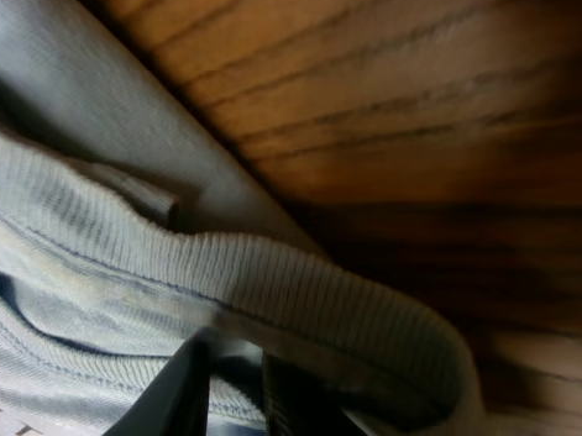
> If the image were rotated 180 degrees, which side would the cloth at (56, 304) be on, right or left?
right
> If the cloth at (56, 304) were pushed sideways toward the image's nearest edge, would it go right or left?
left
